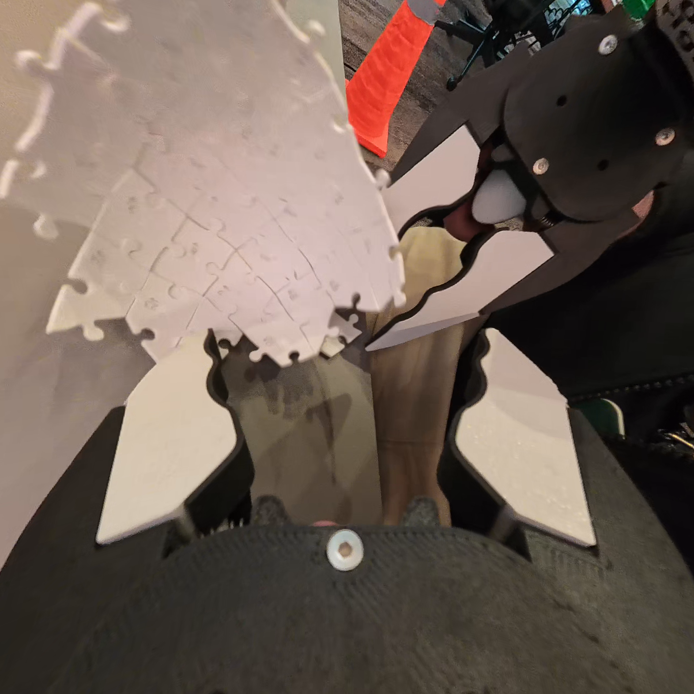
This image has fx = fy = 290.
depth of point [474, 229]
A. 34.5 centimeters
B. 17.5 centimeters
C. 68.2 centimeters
B.

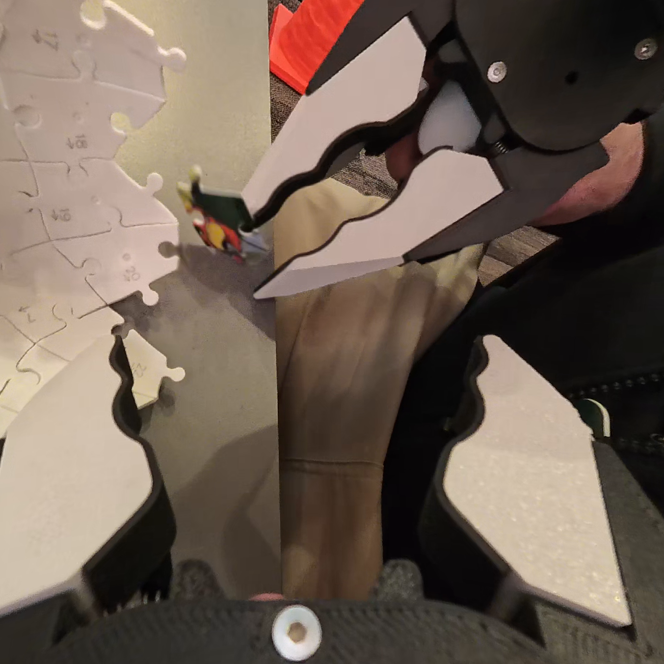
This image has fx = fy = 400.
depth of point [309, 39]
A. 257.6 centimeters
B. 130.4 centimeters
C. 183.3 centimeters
B.

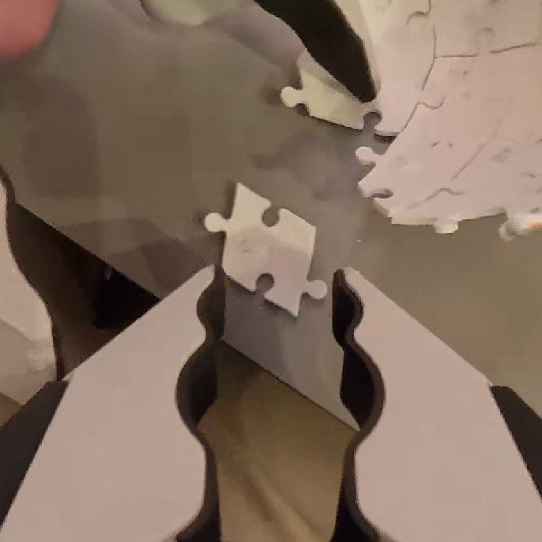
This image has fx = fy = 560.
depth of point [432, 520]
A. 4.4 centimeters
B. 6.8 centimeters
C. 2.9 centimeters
B.

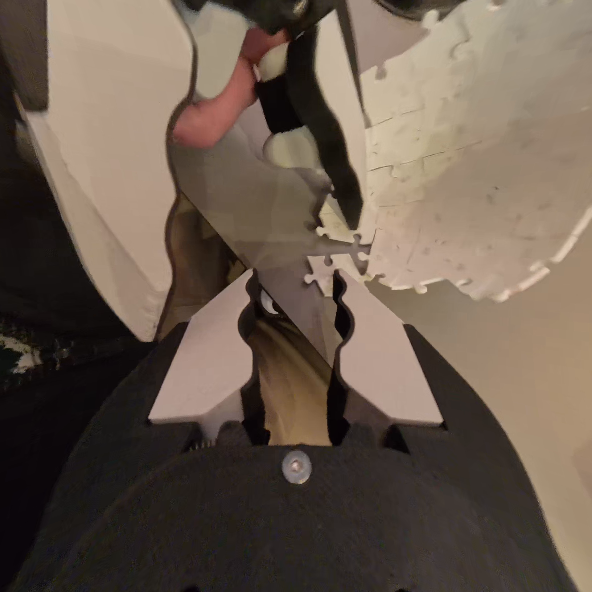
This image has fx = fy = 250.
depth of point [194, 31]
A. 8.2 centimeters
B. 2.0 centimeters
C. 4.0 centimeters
A.

